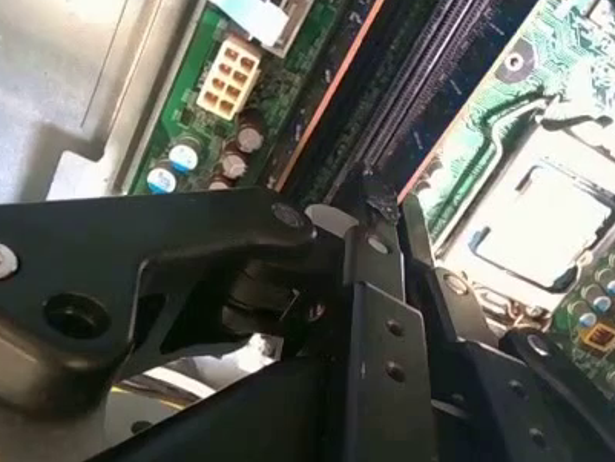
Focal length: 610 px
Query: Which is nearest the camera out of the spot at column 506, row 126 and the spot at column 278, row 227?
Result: the spot at column 278, row 227
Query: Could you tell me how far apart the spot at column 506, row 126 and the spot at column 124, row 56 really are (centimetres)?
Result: 11.4 cm
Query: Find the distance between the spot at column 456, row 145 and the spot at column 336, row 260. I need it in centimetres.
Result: 8.0 cm
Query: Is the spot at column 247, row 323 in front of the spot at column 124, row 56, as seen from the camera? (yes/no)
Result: yes
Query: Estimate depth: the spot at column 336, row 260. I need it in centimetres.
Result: 11.4 cm
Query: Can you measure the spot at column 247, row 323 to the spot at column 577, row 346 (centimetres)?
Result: 15.2 cm
